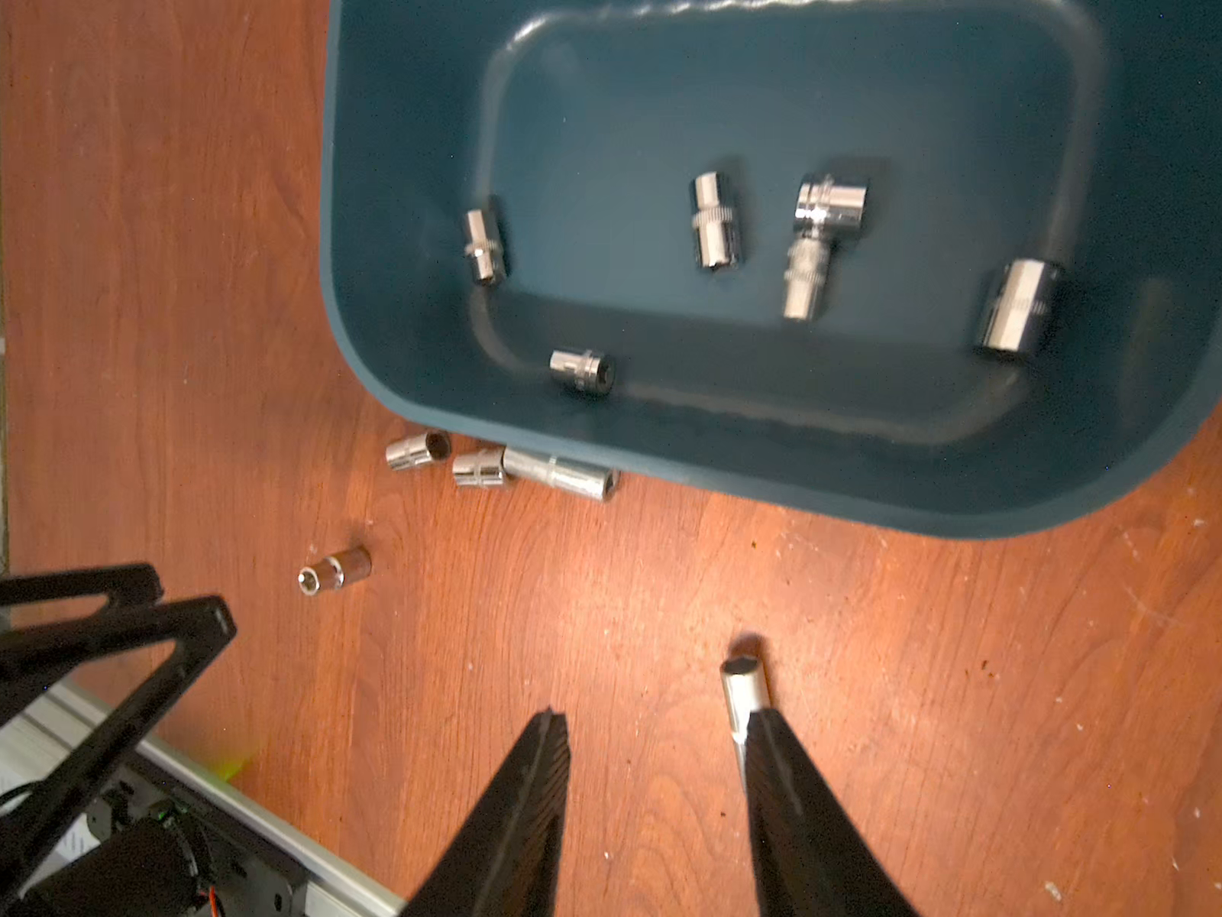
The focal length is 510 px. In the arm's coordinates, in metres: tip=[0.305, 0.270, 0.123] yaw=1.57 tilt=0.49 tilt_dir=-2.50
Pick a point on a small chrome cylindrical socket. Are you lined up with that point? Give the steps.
Small chrome cylindrical socket: pixel (340, 568)
Where the gripper would land: (756, 570)
Offset right in the picture ≈ -0.204 m
Offset up in the picture ≈ -0.015 m
Picture right, in the arm's axes = (cos(yaw), sin(yaw)) = (cos(1.57), sin(1.57)) = (0.001, 1.000)
Picture up, in the arm's axes = (-sin(yaw), cos(yaw)) = (-1.000, 0.001)
Move = offset right × picture right + offset up × picture up = -0.204 × (0.001, 1.000) + (-0.015) × (-1.000, 0.001) = (0.015, -0.204) m
New position = tip + move = (0.305, 0.270) + (0.015, -0.204) = (0.320, 0.066) m
Length of the move = √(0.015² + (-0.204)²) = 0.205 m
Lined up (within 0.02 m)? 0.205 ≥ 0.02, so no
